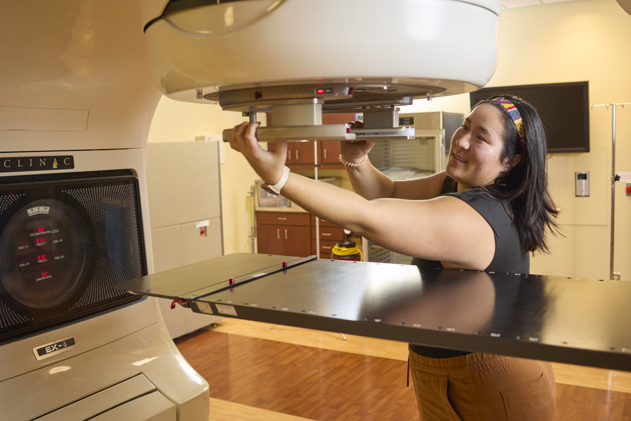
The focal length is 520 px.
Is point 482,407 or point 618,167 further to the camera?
point 618,167

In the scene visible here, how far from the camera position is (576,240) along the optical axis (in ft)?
16.5

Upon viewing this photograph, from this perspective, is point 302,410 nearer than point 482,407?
No

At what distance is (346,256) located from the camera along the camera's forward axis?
4.49m

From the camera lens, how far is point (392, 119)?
950mm

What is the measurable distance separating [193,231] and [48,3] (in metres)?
3.25

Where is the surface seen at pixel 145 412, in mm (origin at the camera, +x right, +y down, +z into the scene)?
(-401, 477, 1226)

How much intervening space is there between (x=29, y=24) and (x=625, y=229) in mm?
5198

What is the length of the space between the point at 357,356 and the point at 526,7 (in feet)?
12.0

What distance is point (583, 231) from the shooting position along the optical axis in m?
4.98

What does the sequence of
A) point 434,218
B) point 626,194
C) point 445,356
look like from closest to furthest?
point 434,218, point 445,356, point 626,194

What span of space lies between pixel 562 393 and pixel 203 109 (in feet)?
13.4

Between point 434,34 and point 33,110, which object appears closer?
point 434,34

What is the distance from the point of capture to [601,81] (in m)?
4.80

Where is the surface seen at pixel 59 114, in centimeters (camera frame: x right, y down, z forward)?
(-57, -21, 115)

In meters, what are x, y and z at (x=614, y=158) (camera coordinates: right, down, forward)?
(2.65, -0.46, 4.60)

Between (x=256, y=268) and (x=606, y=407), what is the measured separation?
260 cm

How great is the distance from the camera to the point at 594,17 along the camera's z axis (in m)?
4.76

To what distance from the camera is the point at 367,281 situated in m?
1.09

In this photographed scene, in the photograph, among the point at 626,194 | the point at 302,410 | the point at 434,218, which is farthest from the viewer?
the point at 626,194

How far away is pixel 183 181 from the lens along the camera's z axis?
4063mm

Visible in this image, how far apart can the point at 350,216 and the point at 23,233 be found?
734 mm

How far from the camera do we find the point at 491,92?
195 inches
